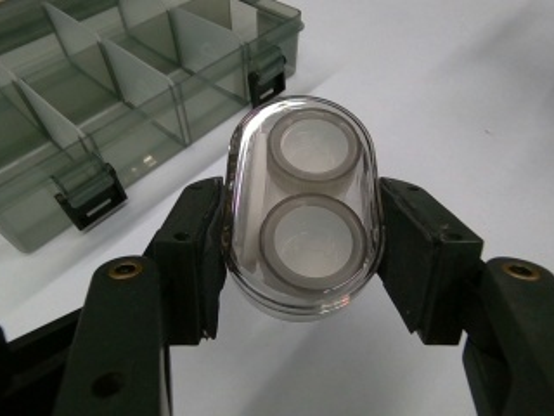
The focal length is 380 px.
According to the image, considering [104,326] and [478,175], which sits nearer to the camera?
[104,326]

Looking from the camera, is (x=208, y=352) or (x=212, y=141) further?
(x=212, y=141)

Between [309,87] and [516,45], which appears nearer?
[309,87]

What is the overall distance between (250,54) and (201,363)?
154mm

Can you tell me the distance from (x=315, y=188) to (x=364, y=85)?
18.1 cm

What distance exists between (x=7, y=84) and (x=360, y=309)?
0.718 ft

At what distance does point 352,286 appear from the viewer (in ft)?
0.272

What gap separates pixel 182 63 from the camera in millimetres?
248

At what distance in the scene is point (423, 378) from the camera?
138 mm

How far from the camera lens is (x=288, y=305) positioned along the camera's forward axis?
8.0 centimetres

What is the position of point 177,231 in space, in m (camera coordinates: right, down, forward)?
(-0.020, 0.005, 0.076)

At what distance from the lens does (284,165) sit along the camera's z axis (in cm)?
9.1

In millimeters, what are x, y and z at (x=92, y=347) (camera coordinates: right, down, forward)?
(-26, 20, 53)

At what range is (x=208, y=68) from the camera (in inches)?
7.34

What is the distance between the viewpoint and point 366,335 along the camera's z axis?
147mm

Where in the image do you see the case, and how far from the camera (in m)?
(302, 208), 0.087 m

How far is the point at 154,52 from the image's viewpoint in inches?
9.17

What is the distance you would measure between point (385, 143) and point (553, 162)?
0.300ft
